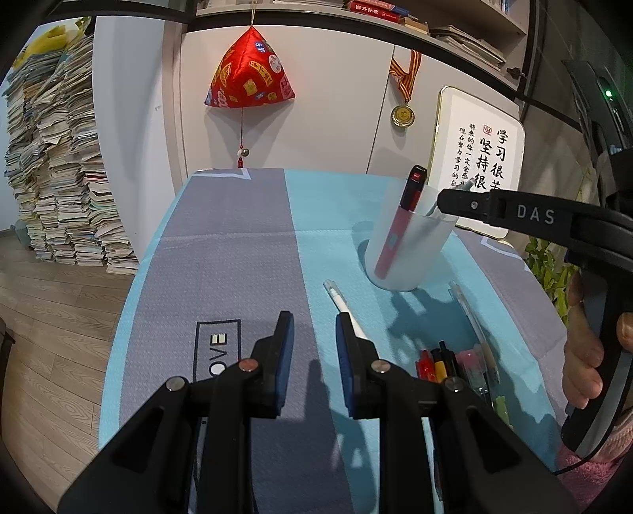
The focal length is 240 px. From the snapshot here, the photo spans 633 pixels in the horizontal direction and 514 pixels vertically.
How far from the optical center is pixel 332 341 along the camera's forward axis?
0.634ft

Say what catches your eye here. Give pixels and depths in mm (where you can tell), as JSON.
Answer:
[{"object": "clear pen", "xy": [474, 327]}, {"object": "white pen", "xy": [342, 307]}, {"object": "frosted white cup", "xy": [410, 241], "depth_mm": 196}, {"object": "red pen", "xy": [401, 223], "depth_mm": 189}]

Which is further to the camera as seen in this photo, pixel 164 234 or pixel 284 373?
pixel 164 234

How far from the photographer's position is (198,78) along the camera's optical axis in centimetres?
40.5

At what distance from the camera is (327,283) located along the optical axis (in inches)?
9.36

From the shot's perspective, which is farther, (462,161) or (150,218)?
(150,218)

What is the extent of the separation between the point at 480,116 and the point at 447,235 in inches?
11.40

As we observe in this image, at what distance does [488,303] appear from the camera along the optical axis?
24.3 cm

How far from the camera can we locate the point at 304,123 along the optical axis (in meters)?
0.54

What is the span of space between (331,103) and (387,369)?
604mm

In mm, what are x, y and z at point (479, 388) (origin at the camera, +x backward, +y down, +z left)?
(-156, 115, -142)

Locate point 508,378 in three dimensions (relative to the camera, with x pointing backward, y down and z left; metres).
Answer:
(-0.168, 0.124, -0.196)

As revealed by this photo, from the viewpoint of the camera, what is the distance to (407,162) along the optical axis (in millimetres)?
645

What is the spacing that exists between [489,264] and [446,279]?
10.9cm

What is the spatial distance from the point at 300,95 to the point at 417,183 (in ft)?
1.58

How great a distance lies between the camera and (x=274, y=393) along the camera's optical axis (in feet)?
0.22

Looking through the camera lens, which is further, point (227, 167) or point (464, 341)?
point (227, 167)

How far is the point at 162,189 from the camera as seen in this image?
0.54 metres
